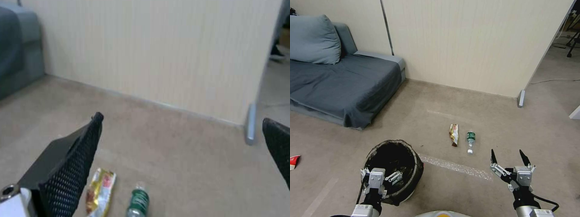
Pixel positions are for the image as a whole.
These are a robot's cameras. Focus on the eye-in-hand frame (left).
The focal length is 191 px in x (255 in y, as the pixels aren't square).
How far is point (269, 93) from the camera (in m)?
1.533
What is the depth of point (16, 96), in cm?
97.3
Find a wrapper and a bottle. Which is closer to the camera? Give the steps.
Wrapper: pixel (99, 200), depth: about 57.9 cm
Bottle: pixel (137, 210), depth: about 52.1 cm
Compare the depths: 52.1 < 57.9
Closer to the camera: bottle
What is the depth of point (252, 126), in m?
0.962
